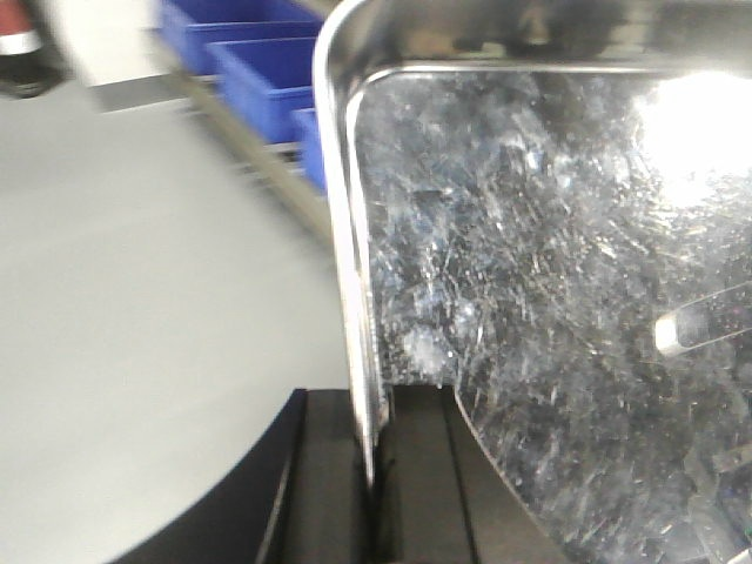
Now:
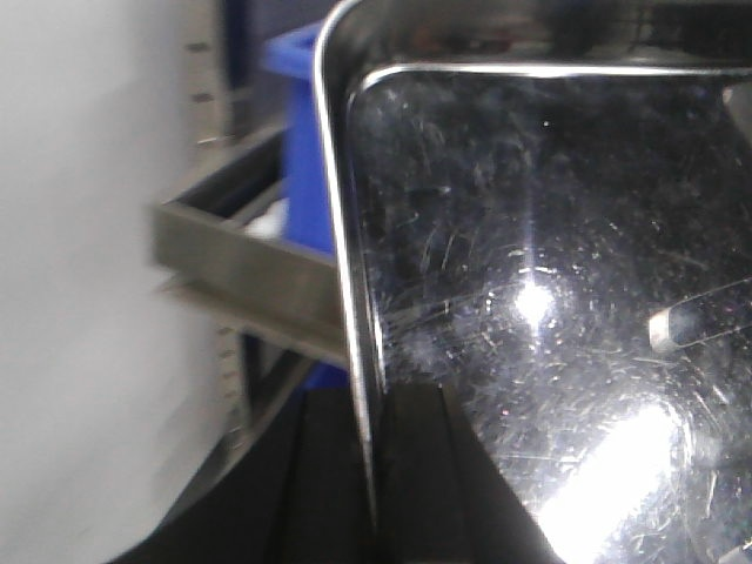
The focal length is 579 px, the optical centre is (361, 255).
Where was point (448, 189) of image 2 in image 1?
[450, 191]
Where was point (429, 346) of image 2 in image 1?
[430, 346]
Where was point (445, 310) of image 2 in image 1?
[447, 312]
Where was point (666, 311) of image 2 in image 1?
[672, 311]
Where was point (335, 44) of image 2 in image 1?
[338, 39]
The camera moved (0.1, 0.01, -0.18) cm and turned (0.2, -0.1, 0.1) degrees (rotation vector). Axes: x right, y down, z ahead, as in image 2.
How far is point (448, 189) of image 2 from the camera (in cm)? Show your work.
Match in image 1: (450, 191)
Lens distortion: small
With the camera's turn undone = (450, 191) rotated by (-0.2, 0.1, -0.1) degrees = (451, 193)
Shift in y = 193 - 189 = 4 px, too small to triangulate
Depth ≈ 16.8 cm
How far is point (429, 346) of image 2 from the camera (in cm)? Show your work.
Match in image 1: (430, 346)
Lens distortion: small
With the camera's turn undone = (430, 346) rotated by (-0.2, 0.1, -0.1) degrees = (431, 348)
Shift in x = 431 - 429 = 2 px, too small to triangulate
Depth ≈ 14.9 cm
